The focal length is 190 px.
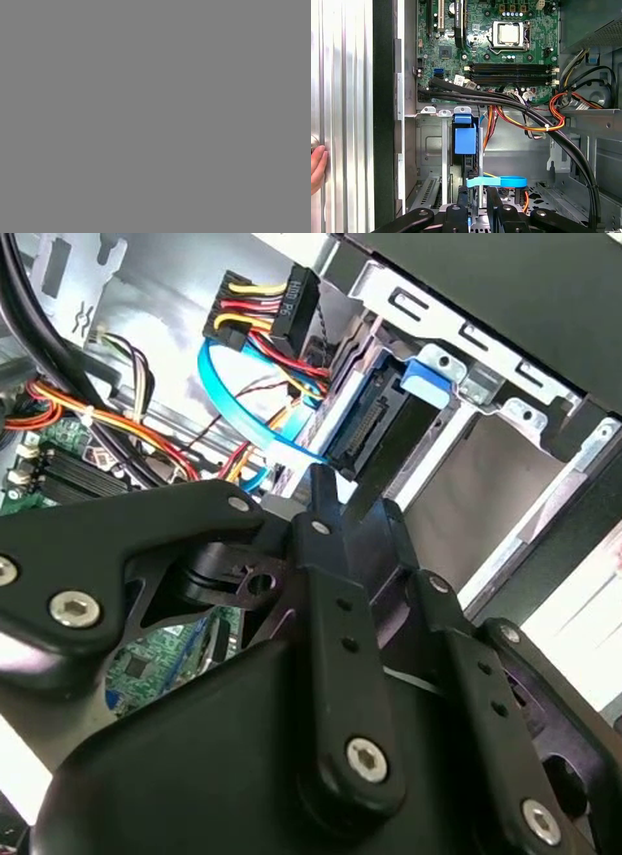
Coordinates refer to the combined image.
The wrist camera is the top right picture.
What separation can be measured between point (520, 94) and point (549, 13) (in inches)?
6.06

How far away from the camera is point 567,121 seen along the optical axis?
1.001 feet

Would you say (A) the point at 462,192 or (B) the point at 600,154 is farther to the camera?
(B) the point at 600,154

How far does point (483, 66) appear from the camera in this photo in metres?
0.324

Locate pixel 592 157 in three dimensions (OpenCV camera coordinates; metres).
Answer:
(0.161, 0.050, 0.244)

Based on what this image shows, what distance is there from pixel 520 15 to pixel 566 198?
310 mm

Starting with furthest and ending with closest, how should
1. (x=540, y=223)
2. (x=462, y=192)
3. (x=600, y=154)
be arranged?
1. (x=600, y=154)
2. (x=462, y=192)
3. (x=540, y=223)

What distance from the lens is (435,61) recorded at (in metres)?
0.329

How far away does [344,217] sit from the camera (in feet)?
1.131

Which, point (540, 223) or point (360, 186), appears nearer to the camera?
point (540, 223)

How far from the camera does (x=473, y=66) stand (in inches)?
12.66

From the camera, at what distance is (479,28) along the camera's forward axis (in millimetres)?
330

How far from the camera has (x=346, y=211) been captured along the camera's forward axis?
0.347 metres

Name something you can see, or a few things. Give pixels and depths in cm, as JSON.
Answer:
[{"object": "disk", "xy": [467, 145], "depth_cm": 19.4}, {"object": "motherboard", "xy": [505, 43], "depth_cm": 32.7}]

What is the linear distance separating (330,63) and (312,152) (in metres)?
0.160

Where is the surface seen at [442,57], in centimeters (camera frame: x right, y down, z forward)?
(-4.1, -10.6, 32.9)

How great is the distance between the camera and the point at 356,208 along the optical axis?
1.140 ft

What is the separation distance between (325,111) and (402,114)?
0.817 ft
